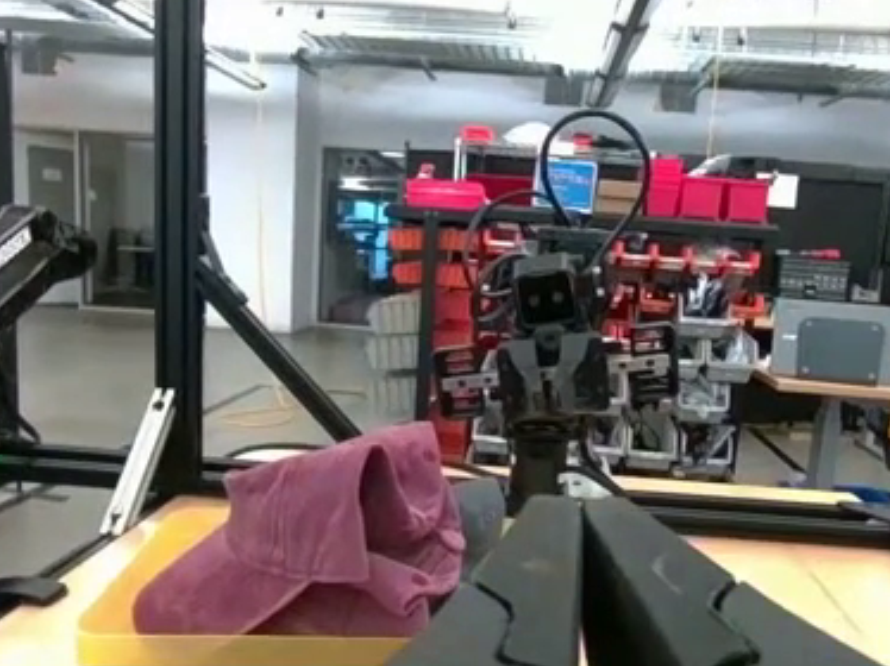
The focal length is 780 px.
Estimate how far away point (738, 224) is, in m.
2.003
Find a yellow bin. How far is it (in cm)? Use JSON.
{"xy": [113, 648], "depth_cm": 37.4}
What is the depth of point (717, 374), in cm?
198.9
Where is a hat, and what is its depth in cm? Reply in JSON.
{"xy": [324, 560], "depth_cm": 37.3}
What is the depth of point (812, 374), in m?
2.016
